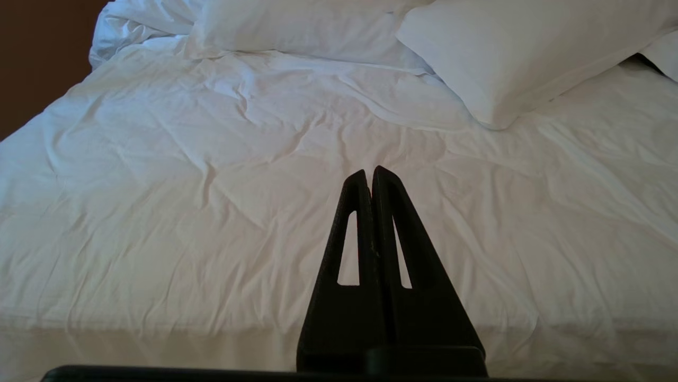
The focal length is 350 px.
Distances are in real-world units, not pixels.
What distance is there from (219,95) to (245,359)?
662mm

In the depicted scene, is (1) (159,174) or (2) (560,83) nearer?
(1) (159,174)

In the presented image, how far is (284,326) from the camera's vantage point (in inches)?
18.09

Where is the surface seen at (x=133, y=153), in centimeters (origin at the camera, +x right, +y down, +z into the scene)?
(-42.7, -8.4, 70.1)

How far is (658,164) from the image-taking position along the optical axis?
2.061 ft

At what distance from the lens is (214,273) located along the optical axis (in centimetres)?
49.2

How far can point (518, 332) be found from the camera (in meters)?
0.439

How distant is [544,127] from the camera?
0.722 metres

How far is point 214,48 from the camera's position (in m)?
1.058

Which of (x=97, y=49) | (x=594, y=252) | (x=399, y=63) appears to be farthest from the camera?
(x=97, y=49)

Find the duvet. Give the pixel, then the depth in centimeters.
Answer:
(212, 212), 57.2 centimeters

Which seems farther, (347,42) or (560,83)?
(347,42)

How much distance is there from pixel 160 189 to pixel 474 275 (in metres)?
0.547

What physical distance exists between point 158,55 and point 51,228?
2.389ft

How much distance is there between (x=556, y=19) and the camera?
0.768m

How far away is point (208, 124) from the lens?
780 mm

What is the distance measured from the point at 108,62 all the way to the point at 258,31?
1.619 ft

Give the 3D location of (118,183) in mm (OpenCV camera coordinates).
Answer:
(-413, -19, 632)
